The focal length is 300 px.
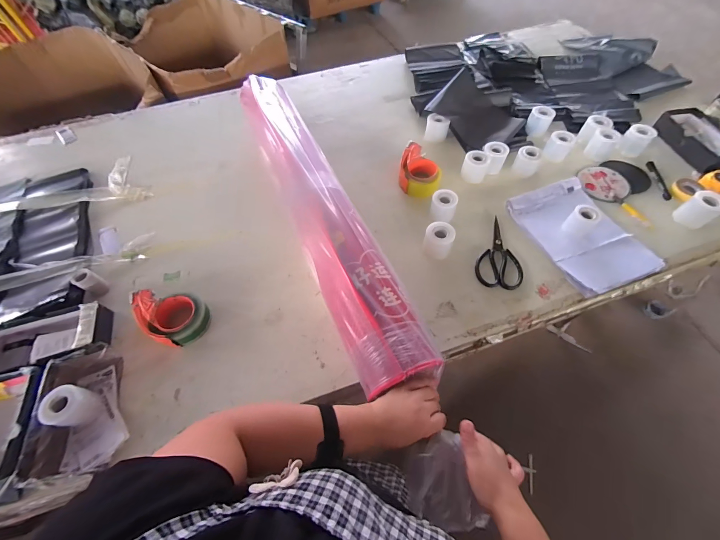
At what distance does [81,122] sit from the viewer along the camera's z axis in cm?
110.4

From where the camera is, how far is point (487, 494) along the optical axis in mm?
394

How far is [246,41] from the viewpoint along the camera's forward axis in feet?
5.838

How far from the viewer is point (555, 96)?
3.558 ft

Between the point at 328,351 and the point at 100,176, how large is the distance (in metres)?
0.956

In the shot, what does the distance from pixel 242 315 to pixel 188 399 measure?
193 millimetres

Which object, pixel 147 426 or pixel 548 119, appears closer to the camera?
pixel 147 426

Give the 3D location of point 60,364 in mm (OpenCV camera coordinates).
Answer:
(-597, 188, 602)

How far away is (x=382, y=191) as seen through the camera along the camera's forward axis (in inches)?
34.33

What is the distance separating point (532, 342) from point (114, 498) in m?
1.831

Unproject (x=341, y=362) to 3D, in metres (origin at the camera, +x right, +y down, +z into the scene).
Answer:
(-0.038, 0.192, 0.628)

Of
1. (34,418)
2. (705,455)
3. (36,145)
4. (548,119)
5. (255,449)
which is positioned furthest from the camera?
(705,455)

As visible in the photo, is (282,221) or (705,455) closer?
(282,221)

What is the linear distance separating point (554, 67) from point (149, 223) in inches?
59.55

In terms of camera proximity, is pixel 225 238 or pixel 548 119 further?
pixel 548 119

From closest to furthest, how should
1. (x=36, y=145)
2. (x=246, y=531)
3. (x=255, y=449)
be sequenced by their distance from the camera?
(x=246, y=531)
(x=255, y=449)
(x=36, y=145)

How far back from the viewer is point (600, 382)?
1582mm

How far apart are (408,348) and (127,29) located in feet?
8.340

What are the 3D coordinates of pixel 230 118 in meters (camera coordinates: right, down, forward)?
(-0.465, -0.546, 1.089)

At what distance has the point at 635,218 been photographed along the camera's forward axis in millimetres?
781

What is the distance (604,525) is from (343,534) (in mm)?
1906

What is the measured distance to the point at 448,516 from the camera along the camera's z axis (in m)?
0.434

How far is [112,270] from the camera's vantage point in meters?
0.762
